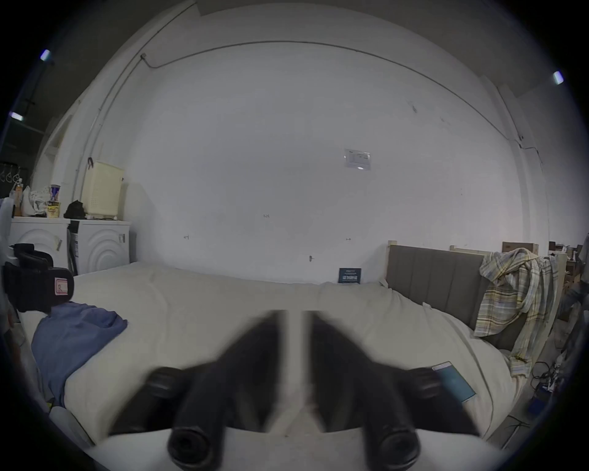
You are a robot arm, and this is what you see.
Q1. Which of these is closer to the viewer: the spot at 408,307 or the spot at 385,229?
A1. spot at 408,307

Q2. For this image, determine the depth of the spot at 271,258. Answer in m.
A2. 1.24

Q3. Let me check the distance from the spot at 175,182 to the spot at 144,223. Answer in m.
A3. 0.50

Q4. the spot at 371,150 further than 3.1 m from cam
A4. no

